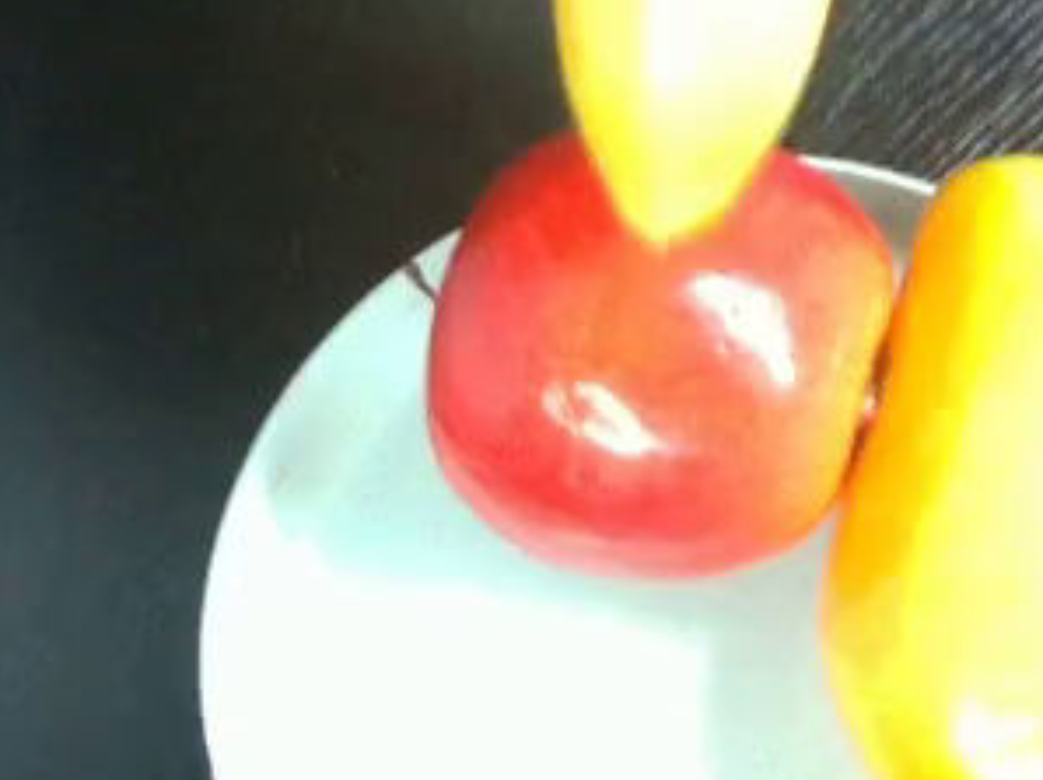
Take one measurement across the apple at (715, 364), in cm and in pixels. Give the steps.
Actual size ≈ 7.7 cm
Endpoints: (431, 336), (873, 380)
Size in pixels = √((873 − 431)² + (380 − 336)²) = 444 px
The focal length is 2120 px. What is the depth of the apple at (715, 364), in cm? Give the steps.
Depth = focal length × actual size ÷ size in pixels = 2120 × 7.7 ÷ 444 = 36.8 cm
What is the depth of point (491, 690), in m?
0.421
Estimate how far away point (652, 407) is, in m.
0.361
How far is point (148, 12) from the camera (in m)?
0.490
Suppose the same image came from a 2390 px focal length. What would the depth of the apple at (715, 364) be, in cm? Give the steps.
Depth = focal length × actual size ÷ size in pixels = 2390 × 7.7 ÷ 444 = 41.4 cm
